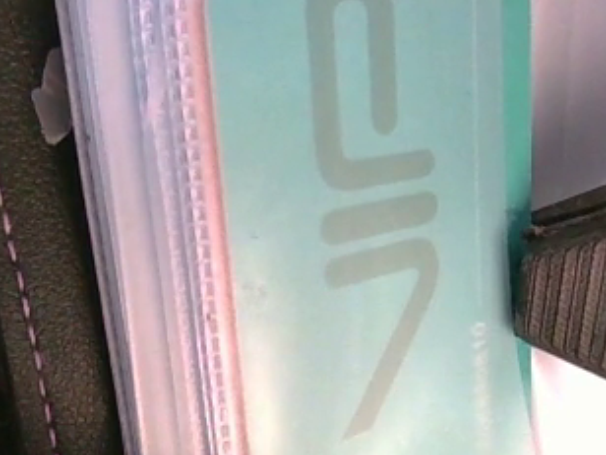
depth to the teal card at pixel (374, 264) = 4 inches.
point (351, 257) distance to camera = 4 inches.
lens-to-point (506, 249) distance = 5 inches.
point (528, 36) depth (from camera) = 5 inches.
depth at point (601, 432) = 5 inches.
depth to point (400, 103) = 4 inches.
